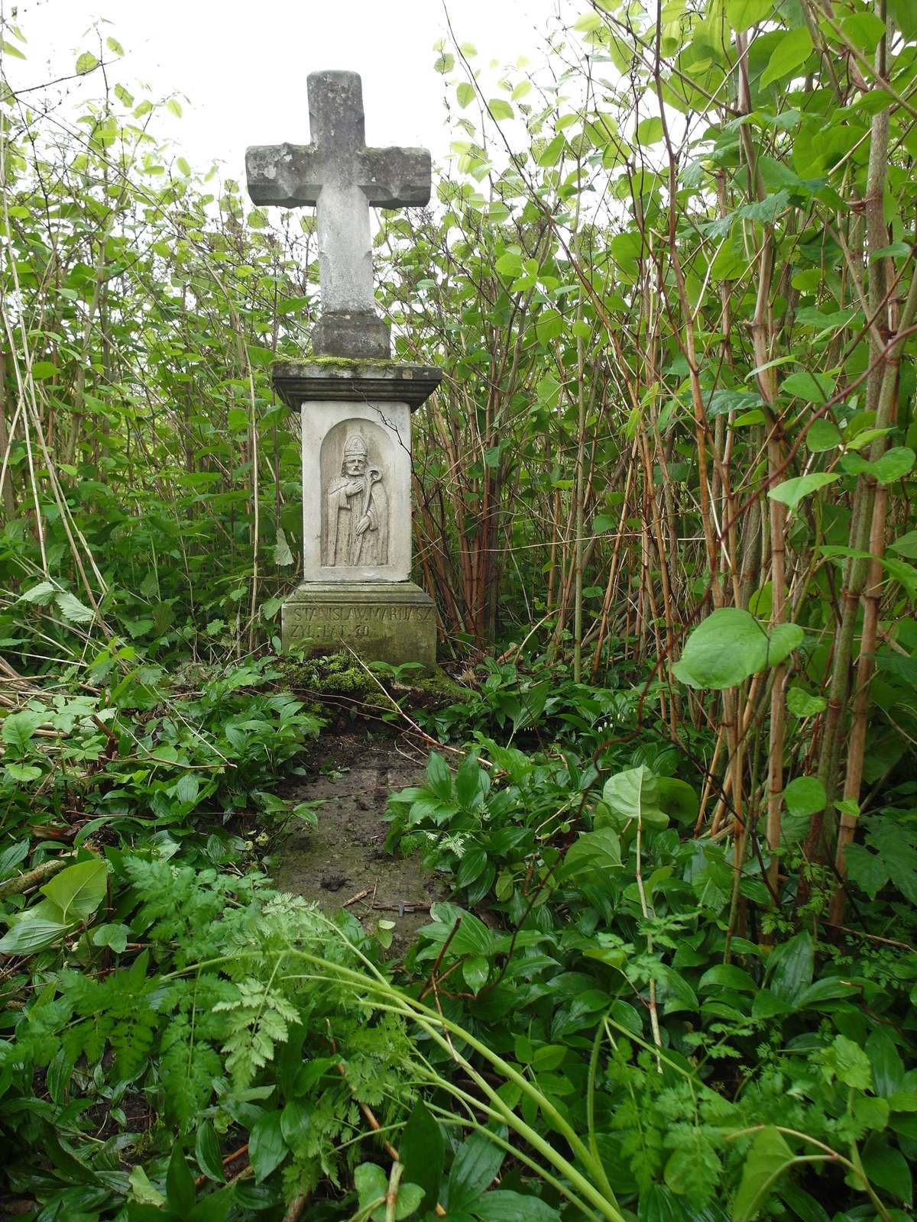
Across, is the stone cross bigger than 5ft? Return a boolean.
False

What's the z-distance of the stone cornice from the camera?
10.1ft.

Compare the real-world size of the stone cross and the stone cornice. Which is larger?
The stone cross.

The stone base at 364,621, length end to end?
1.8ft.

